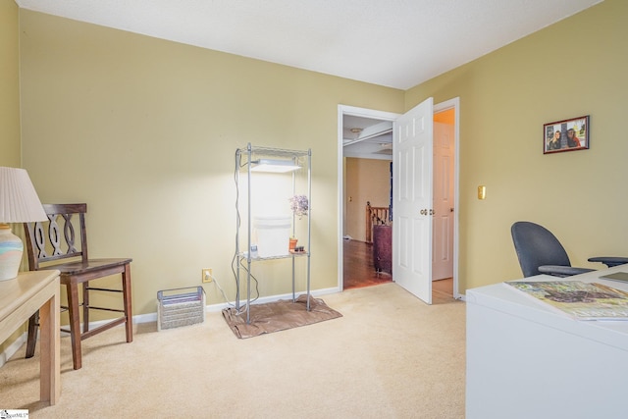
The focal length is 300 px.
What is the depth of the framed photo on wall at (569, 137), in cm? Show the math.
Edge pixels: (542, 134), (590, 134)
Actual size ≈ 35.7 cm
Size in pixels = 590 − 542 = 48 px
Depth = focal length × actual size / size in pixels = 300 × 35.7 / 48 = 223.1 cm
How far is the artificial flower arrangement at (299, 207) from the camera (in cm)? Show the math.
Edge pixels: (300, 194), (300, 218)
Actual size ≈ 21.9 cm
Size in pixels = 218 − 194 = 24 px
Depth = focal length × actual size / size in pixels = 300 × 21.9 / 24 = 273.8 cm
